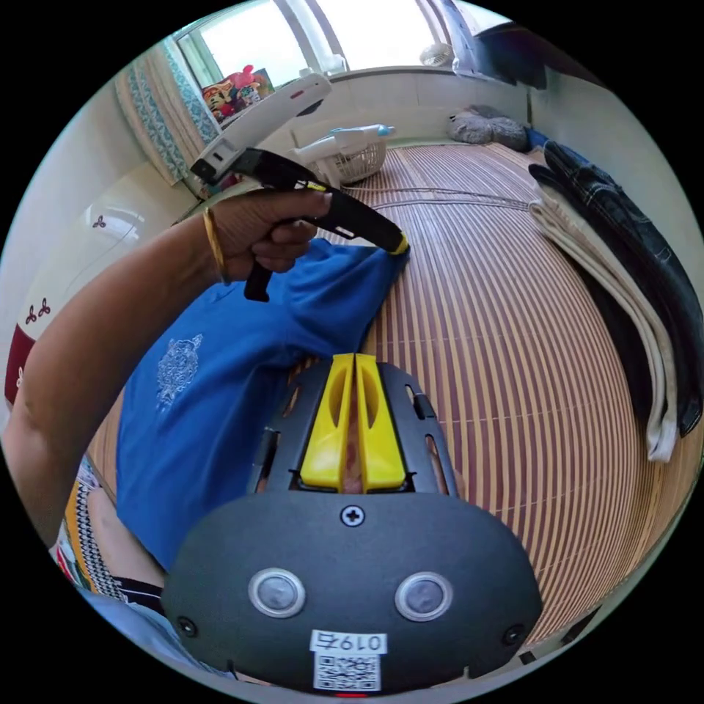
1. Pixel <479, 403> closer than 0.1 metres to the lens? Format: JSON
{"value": false}
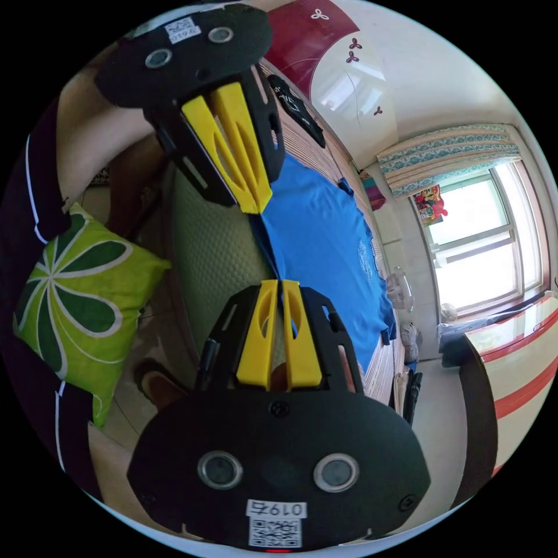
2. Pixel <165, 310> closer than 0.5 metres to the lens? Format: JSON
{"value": false}
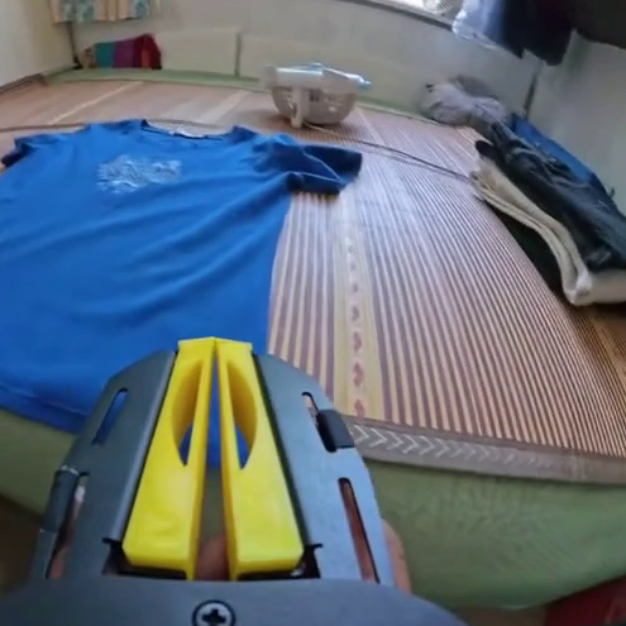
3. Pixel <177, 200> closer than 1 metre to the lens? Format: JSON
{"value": true}
